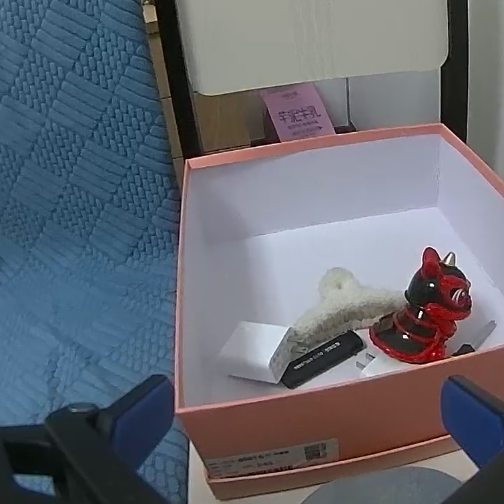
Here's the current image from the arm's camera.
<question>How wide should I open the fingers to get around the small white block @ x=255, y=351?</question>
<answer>2.6 in.</answer>
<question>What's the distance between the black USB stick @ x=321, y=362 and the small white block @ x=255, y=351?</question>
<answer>2.4 in.</answer>
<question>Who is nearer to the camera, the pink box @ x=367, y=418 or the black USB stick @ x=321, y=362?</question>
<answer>The pink box.</answer>
